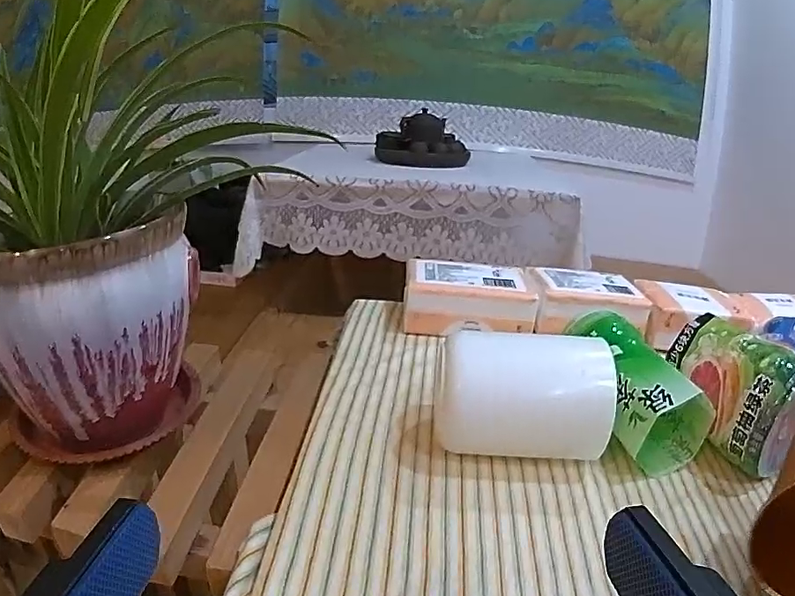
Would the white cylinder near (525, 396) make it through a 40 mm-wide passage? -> No
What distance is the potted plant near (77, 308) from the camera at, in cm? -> 26.2 cm
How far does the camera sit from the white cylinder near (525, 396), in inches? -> 11.3 in
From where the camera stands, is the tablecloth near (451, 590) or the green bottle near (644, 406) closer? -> The tablecloth
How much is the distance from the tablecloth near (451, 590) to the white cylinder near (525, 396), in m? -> 0.111 m
